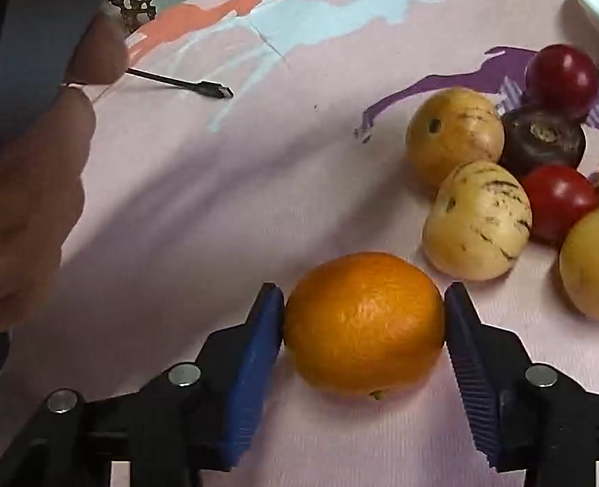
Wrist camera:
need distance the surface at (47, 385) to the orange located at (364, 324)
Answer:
My estimate is 147 millimetres.
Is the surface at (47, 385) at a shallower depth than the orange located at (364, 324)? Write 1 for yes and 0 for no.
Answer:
0
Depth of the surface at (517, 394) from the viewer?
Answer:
Maybe 74 millimetres.
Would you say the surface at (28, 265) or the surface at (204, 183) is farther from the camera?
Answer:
My answer is the surface at (204, 183).
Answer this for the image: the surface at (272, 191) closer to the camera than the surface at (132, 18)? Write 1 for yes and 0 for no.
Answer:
1
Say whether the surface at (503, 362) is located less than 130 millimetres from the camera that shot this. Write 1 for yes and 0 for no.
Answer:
1
